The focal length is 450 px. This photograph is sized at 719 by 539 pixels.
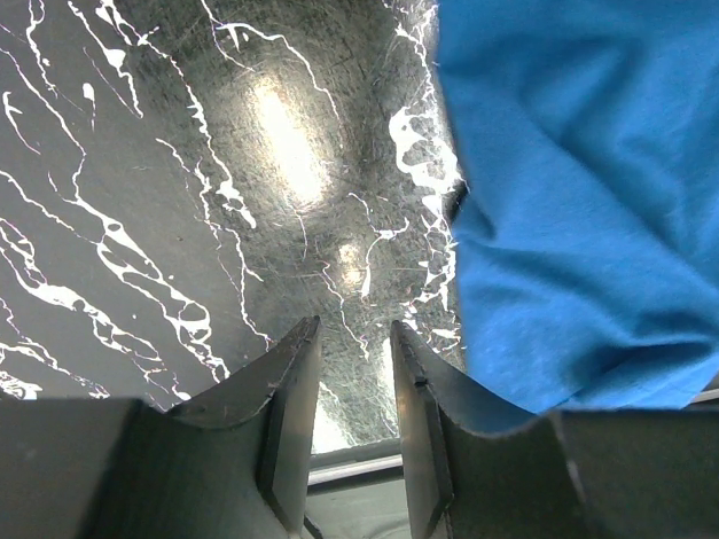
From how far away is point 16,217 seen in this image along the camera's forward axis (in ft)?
0.746

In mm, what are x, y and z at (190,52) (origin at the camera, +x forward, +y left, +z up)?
(183, 69, 89)

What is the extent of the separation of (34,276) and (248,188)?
0.452ft

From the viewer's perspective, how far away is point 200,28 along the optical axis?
179mm

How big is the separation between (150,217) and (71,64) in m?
0.072

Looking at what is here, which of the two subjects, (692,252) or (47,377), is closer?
(692,252)

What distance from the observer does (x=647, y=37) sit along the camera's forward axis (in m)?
0.169

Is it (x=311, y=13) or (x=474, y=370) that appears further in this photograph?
(x=474, y=370)

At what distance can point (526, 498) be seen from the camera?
3.7 cm

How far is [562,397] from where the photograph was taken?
26.5cm

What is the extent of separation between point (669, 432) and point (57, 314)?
302 millimetres

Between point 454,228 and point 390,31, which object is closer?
point 390,31

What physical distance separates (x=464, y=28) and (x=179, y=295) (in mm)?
193

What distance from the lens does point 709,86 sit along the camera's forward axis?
0.559 ft

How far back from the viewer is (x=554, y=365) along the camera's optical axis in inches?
10.11

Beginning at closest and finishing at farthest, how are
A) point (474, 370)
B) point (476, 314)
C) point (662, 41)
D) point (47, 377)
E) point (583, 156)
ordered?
point (662, 41), point (583, 156), point (476, 314), point (474, 370), point (47, 377)

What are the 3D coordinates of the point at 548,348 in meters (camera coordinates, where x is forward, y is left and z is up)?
(0.251, -0.107, -0.045)

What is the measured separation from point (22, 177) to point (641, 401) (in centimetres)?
35.2

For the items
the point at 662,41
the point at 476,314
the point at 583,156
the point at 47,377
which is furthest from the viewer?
the point at 47,377

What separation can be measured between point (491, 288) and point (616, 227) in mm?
64

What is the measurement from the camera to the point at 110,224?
227 mm

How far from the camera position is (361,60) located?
182mm

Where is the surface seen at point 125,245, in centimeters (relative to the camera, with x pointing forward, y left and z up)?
(23.3, 12.2, 1.2)
